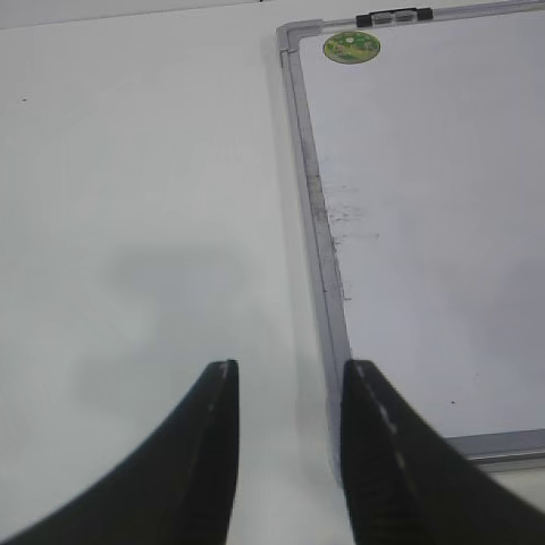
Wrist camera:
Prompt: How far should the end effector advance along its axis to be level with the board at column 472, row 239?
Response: The axial distance from the jaws to the board at column 472, row 239 is 269 mm.

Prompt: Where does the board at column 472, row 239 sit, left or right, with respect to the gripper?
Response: The board at column 472, row 239 is positioned to the gripper's right.

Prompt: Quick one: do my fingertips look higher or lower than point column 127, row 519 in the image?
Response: In the image, the fingertips appear higher than point column 127, row 519.

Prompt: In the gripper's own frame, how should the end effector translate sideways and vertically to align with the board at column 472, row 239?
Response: In gripper coordinates, pointing the fingers straight at the board at column 472, row 239 calls for a shift of 130 mm right and 55 mm down.

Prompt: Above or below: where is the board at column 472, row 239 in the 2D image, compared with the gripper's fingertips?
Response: The board at column 472, row 239 appears above the gripper's fingertips in the 2D image.

